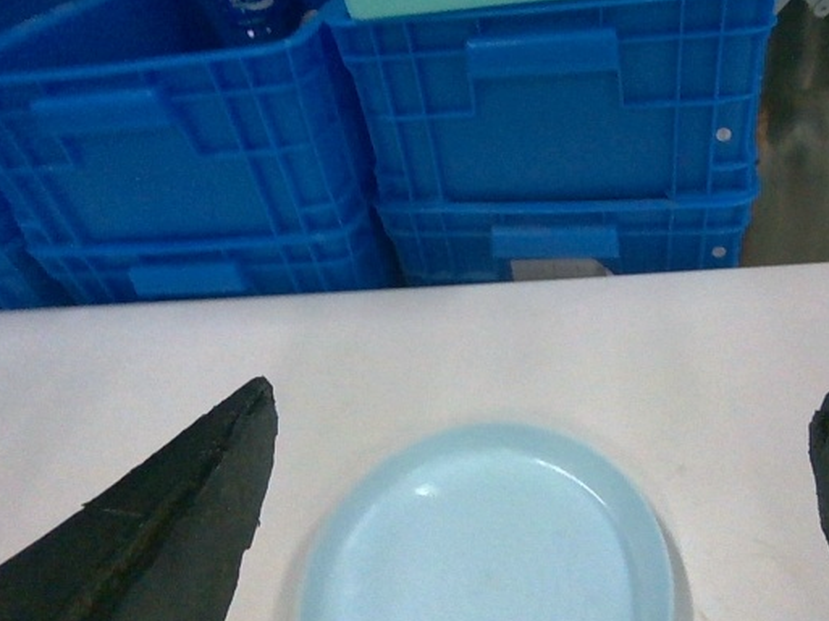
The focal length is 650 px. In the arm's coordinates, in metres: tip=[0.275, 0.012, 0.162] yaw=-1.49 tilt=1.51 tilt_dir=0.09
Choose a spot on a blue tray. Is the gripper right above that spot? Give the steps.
Blue tray: at (490, 542)
Where the gripper would land: below the image
Gap right in the image ≈ -0.043 m
Gap up in the image ≈ 0.131 m
Image right, in the arm's axes = (cos(yaw), sin(yaw)) = (cos(-1.49), sin(-1.49)) = (0.081, -0.997)
Image up, in the arm's axes = (-sin(yaw), cos(yaw)) = (0.997, 0.081)
Move = gap right × image right + gap up × image up = -0.043 × (0.081, -0.997) + 0.131 × (0.997, 0.081) = (0.127, 0.053) m
Goal = tip + move = (0.275, 0.012) + (0.127, 0.053) = (0.402, 0.065) m
Distance to move = √(0.127² + 0.053²) = 0.138 m
Lined up (within 0.02 m)? 0.138 ≥ 0.02, so no
